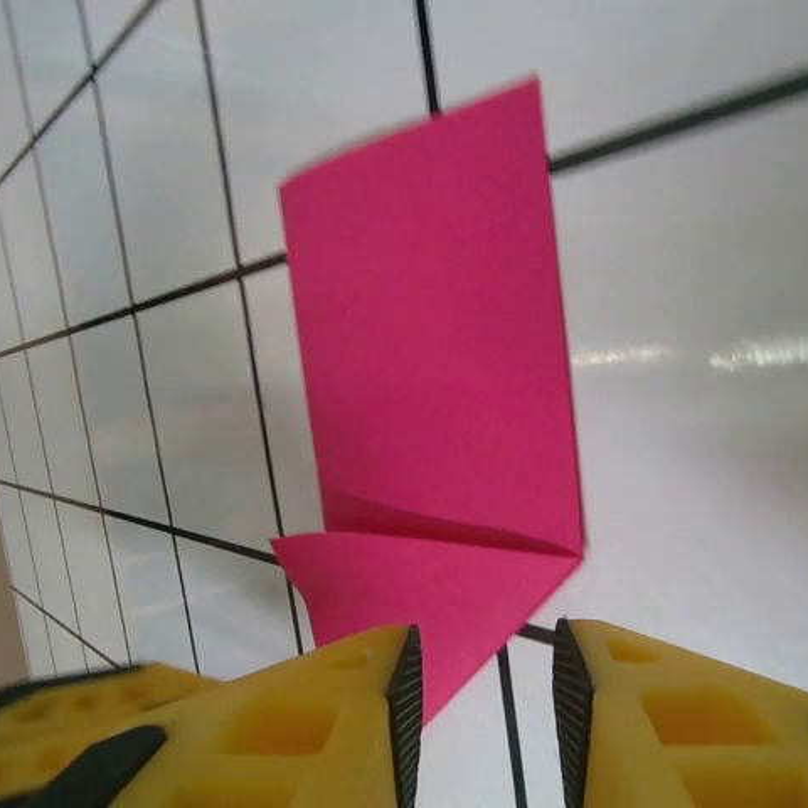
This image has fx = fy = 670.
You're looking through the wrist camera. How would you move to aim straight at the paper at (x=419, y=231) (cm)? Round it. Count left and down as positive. [+2, -4]
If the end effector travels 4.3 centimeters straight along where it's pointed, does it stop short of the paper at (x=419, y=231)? yes
